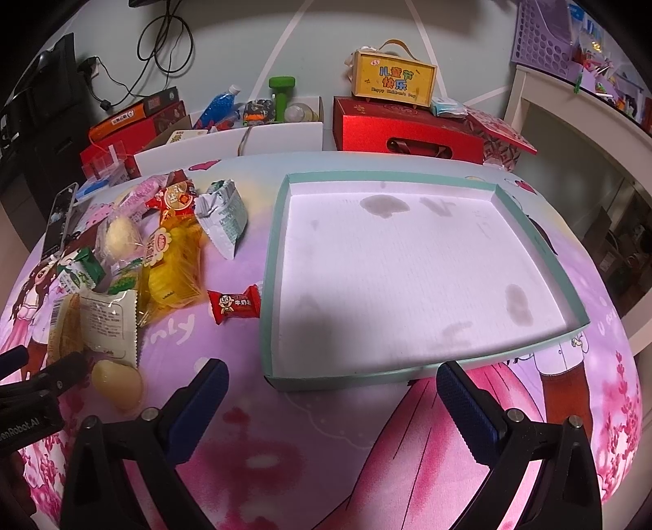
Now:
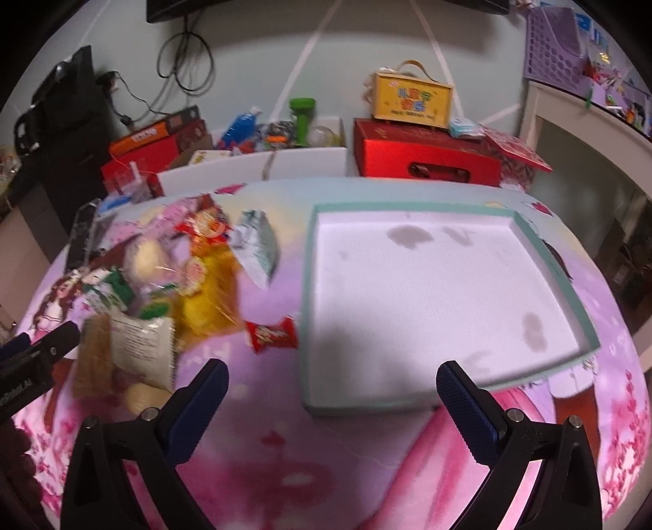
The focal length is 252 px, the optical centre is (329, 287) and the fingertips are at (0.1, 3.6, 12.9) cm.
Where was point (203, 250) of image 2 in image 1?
[170, 223]
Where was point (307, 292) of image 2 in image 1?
[273, 261]
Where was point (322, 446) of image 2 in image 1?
[288, 424]
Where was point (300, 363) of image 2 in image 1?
[264, 334]
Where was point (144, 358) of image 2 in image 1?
[110, 334]
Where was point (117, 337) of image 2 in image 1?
[85, 315]
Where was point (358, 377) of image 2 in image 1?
[327, 348]
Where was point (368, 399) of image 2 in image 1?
[338, 372]
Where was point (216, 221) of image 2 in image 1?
[186, 193]
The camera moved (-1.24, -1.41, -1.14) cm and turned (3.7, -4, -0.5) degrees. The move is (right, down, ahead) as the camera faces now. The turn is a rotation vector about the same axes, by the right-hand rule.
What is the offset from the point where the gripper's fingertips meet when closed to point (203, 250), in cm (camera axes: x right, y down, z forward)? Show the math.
In image 1: (170, 223)
Lens distortion: too large to triangulate
Estimated depth: about 25.2 cm
Right of the camera: about -14.1 cm
Down from the camera: about -4.1 cm
From the fingertips = (right, down, depth) - fingertips = (-14.1, -4.1, 25.2) - (0.1, 3.6, 12.9) = (-14.2, -7.7, 12.3) cm
If I closed now, would that point be between the fingertips? no
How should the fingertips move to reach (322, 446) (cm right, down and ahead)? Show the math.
In image 1: (288, 424)
Lens distortion: too large to triangulate
Estimated depth: about 14.8 cm
Right of the camera: about -0.5 cm
Down from the camera: about 10.9 cm
From the fingertips = (right, down, depth) - fingertips = (-0.5, 10.9, 14.8) - (0.1, 3.6, 12.9) = (-0.6, 7.3, 1.9) cm
If I closed now, would that point be between the fingertips? no
